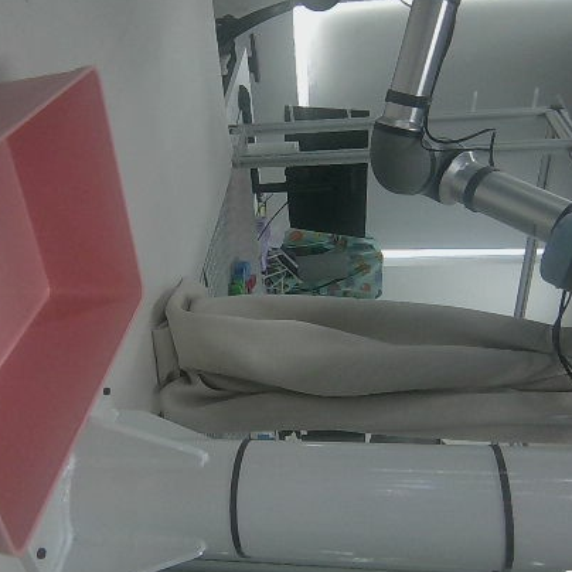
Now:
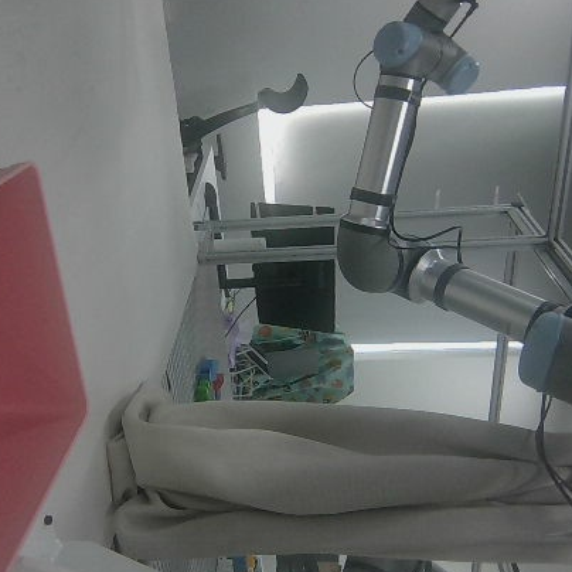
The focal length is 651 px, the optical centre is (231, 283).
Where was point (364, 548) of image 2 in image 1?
[386, 426]
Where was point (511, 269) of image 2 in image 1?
[545, 173]
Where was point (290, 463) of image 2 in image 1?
[320, 350]
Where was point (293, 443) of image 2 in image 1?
[323, 333]
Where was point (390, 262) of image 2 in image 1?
[422, 164]
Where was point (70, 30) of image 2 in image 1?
out of view
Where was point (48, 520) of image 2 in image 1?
[107, 391]
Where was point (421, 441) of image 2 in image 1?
[443, 333]
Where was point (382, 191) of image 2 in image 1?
[418, 93]
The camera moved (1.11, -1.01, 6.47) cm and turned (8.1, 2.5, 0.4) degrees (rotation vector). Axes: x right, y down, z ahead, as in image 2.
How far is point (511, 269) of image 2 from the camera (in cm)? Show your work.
In image 1: (545, 173)
Lens distortion: small
Without the rotation = (545, 173) rotated by (-8.1, -2.5, -0.4) degrees = (506, 265)
Shift in x = 506 - 511 = -5 px, too small to triangulate
Estimated depth ≈ 199.2 cm
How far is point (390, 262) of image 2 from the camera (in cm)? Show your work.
In image 1: (422, 164)
Lens distortion: small
Without the rotation = (422, 164) rotated by (-8.1, -2.5, -0.4) degrees = (388, 257)
Shift in y = 257 - 262 = -5 px, too small to triangulate
Estimated depth ≈ 121.2 cm
